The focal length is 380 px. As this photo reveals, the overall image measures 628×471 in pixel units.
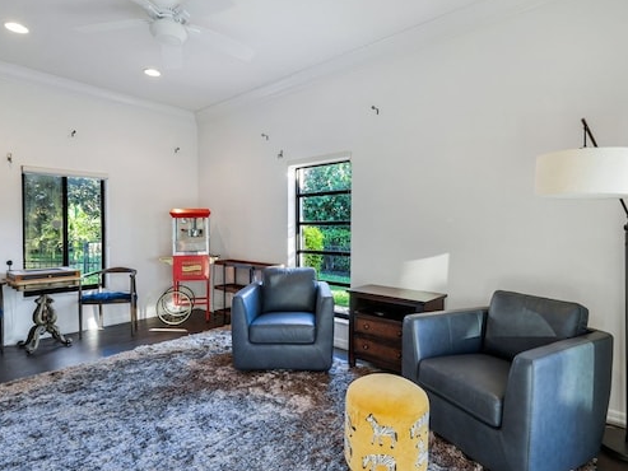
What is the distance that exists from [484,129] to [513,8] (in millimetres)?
881

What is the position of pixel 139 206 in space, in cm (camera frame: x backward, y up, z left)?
(-525, 40, 244)

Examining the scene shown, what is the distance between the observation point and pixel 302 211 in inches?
183

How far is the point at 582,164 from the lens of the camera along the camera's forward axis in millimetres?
1901

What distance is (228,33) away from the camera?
3.35 m

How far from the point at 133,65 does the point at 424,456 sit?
174 inches

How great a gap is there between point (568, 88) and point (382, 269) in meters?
2.05

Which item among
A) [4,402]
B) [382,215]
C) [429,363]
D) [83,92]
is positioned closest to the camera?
[429,363]

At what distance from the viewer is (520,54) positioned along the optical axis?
9.31 feet

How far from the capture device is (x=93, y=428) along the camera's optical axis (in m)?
2.38

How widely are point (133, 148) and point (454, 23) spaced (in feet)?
13.9

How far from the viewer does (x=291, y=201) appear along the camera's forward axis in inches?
182

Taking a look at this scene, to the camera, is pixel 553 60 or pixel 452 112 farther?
pixel 452 112

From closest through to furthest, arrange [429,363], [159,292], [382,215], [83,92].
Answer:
1. [429,363]
2. [382,215]
3. [83,92]
4. [159,292]

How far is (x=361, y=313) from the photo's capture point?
3.36 meters

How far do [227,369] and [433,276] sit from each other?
1.99 meters

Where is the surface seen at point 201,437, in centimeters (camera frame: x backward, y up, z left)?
(-229, -123, 68)

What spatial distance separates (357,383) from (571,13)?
9.36 feet

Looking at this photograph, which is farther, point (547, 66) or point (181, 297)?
point (181, 297)

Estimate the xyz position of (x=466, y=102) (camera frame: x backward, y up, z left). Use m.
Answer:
(-3.12, 1.10, -1.26)

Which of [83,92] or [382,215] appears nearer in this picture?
[382,215]

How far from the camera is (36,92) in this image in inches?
169

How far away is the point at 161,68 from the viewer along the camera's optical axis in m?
4.12
